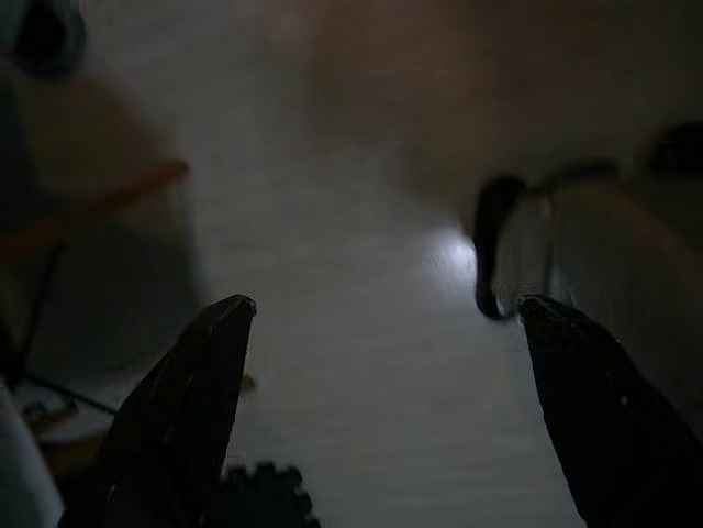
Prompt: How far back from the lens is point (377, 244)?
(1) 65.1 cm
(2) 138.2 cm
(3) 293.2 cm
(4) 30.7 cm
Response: (1) 65.1 cm

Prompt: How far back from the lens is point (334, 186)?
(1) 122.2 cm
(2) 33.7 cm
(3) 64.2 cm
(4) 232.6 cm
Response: (3) 64.2 cm

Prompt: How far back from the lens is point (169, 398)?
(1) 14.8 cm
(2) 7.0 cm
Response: (2) 7.0 cm

